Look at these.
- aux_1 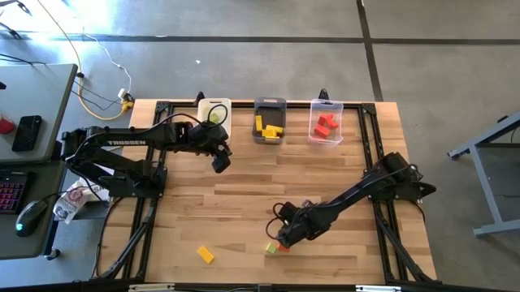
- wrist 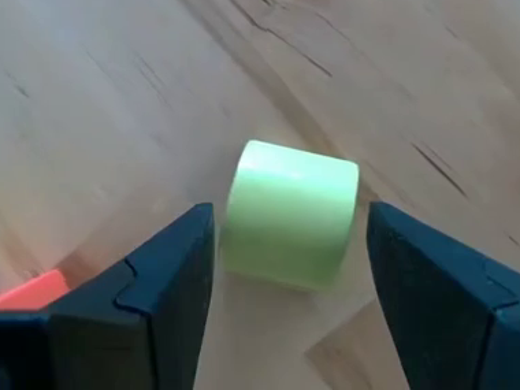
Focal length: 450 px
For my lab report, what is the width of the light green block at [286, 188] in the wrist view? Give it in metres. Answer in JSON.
{"answer_m": 0.029}
